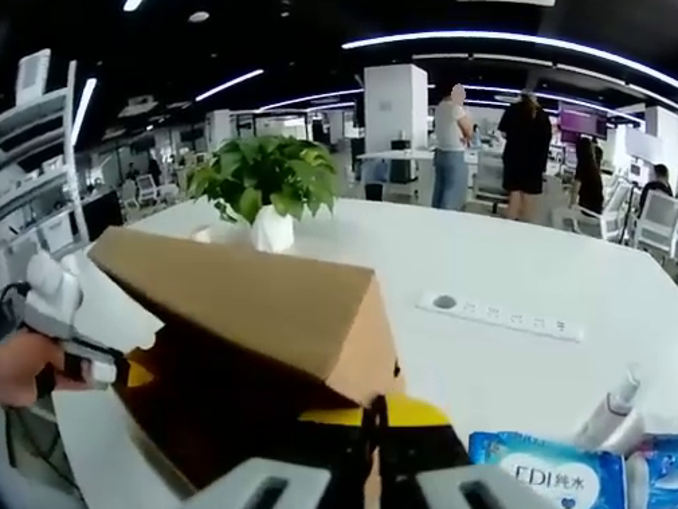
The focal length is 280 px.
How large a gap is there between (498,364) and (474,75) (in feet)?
21.511

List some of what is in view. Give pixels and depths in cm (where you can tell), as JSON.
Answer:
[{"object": "lid", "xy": [254, 300]}, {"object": "power strip", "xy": [502, 316], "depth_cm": 40.3}, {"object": "white bottle", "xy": [610, 414]}]

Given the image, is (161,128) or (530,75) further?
(161,128)

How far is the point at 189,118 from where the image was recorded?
5360mm

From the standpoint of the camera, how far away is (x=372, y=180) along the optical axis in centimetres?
425.4

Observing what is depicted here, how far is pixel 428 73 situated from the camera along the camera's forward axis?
16.529ft

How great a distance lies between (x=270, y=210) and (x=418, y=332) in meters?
0.439

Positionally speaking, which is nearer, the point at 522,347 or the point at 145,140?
the point at 522,347

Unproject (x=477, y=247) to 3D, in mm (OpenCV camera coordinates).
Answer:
(348, -18, 655)

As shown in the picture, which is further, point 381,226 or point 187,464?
point 381,226

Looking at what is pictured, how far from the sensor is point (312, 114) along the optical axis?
5.735 m

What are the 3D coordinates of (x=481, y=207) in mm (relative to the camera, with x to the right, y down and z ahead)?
(1619, -554, 2922)

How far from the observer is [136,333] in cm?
42.4

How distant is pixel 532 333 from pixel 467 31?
13.691 feet

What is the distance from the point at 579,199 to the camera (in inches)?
73.20

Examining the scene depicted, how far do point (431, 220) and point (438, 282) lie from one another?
403mm

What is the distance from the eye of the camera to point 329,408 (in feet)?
0.312

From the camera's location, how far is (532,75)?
4.039 metres
